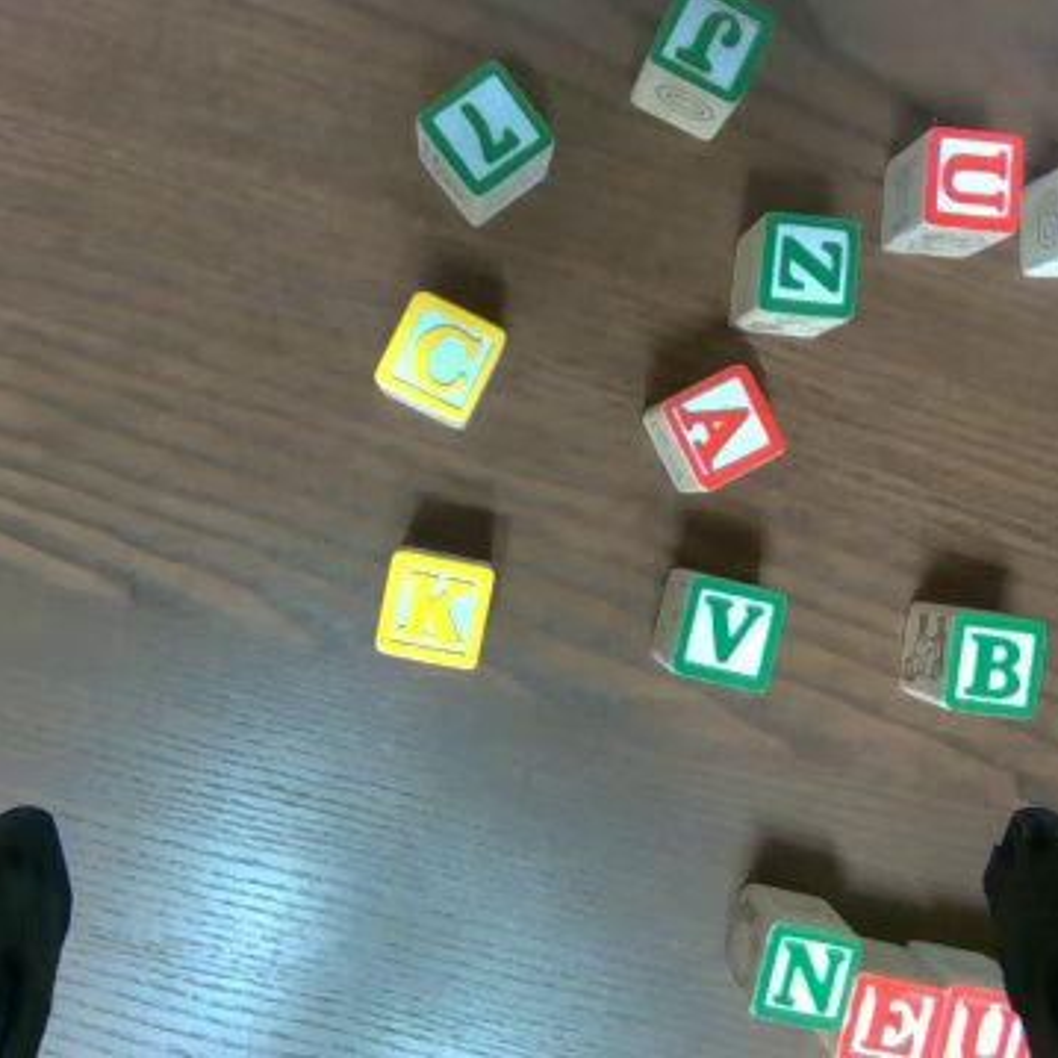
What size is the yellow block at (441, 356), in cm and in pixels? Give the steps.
Real size ≈ 3.1 cm
Opposite edges: (415, 409), (464, 311)
Apparent size = √((464 - 415)² + (409 - 311)²) = 110 px
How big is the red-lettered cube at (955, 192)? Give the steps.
Real size ≈ 3.9 cm
Opposite edges: (887, 188), (1022, 196)
Apparent size = √((1022 - 887)² + (196 - 188)²) = 135 px
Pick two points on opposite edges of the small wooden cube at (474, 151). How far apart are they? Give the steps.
Real size ≈ 3.4 cm
Opposite edges: (438, 179), (532, 108)
Apparent size = √((532 - 438)² + (179 - 108)²) = 118 px
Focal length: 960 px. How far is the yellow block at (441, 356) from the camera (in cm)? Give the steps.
Depth = focal length × real size / apparent size = 960 × 3.1 / 110 = 27.1 cm
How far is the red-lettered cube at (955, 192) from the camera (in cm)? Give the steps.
Depth = focal length × real size / apparent size = 960 × 3.9 / 135 = 27.7 cm
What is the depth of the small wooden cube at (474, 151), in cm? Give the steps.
Depth = focal length × real size / apparent size = 960 × 3.4 / 118 = 27.7 cm
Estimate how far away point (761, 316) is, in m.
0.293
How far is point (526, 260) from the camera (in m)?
0.307
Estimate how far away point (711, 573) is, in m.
0.314
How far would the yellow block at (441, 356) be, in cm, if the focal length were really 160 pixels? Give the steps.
Depth = focal length × real size / apparent size = 160 × 3.1 / 110 = 4.5 cm
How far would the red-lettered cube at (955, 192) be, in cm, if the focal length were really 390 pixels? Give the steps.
Depth = focal length × real size / apparent size = 390 × 3.9 / 135 = 11.3 cm
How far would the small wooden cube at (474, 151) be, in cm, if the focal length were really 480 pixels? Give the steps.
Depth = focal length × real size / apparent size = 480 × 3.4 / 118 = 13.8 cm
